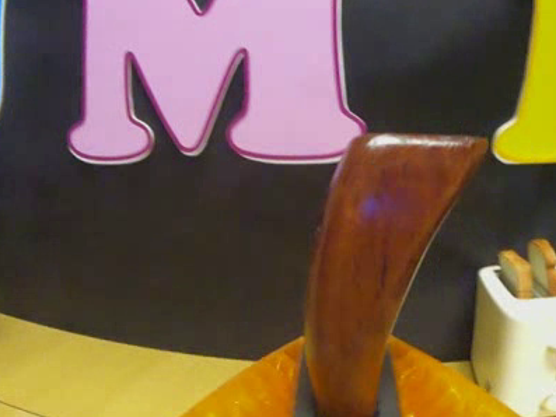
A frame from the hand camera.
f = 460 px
the spoon @ x=369, y=287 depth estimate (m):
0.088
camera range to point x=539, y=321 (m):
0.364
the table @ x=105, y=375–the spoon @ x=369, y=287 distance (m):
0.609
depth order point x=91, y=370 vs point x=412, y=32 - farther:
point x=91, y=370
measured depth of the table @ x=105, y=375 (m):
0.570
point x=49, y=115 depth from viewpoint (m):
0.508
